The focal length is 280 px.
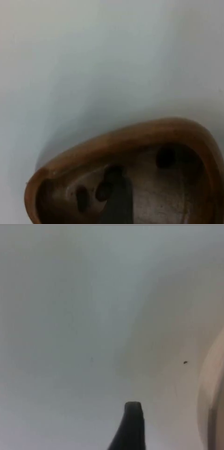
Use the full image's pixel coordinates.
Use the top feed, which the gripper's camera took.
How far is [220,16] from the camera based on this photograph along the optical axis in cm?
14.3

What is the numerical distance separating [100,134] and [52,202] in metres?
0.043

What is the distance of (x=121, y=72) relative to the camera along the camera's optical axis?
0.149 m

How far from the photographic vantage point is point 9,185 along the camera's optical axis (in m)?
0.158

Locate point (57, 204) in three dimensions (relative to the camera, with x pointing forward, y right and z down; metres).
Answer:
(0.148, -0.029, 0.049)

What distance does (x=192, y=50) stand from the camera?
14.5 centimetres

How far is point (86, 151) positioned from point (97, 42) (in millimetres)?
57

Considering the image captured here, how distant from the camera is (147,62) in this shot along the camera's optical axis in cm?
14.7

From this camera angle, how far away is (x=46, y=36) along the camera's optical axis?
0.152m

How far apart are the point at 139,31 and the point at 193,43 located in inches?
1.08

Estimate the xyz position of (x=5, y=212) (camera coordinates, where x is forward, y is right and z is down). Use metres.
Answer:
(0.159, -0.060, 0.057)

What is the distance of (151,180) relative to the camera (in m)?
0.145

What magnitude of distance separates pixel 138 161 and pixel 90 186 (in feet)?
0.095

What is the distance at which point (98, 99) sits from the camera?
0.495 feet

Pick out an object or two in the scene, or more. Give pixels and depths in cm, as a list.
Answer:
- cup [98,146]: 14.1 cm
